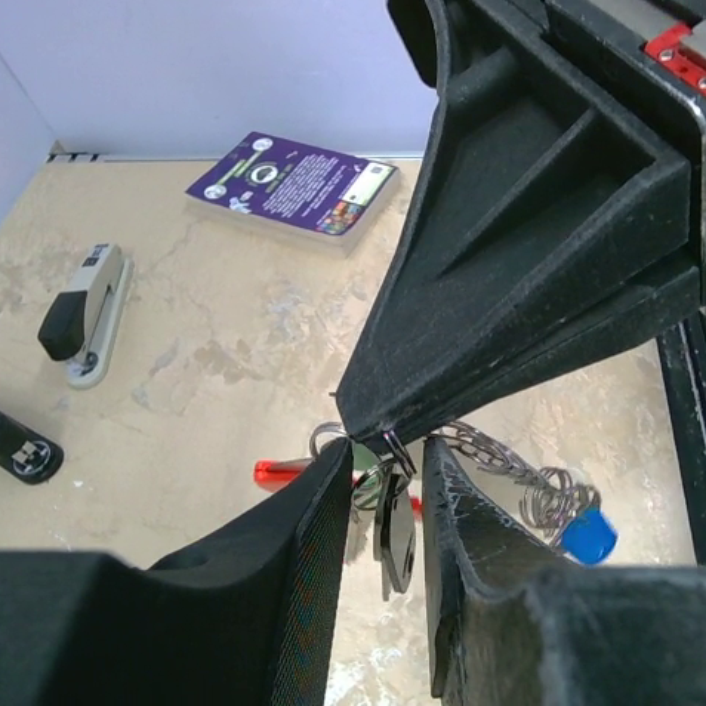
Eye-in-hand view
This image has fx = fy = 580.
The width across the grey stapler works out to 6.1 cm.
From where the picture was taken, the purple card is about 61.7 cm away.
